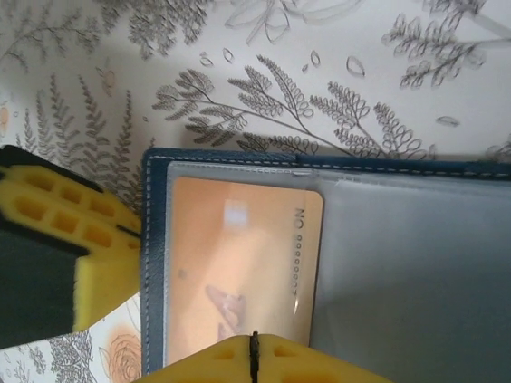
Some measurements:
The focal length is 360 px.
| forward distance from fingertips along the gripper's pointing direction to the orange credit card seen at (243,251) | 2.7 centimetres |
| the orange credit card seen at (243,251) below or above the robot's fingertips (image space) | above |
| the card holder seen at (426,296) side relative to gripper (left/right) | right |
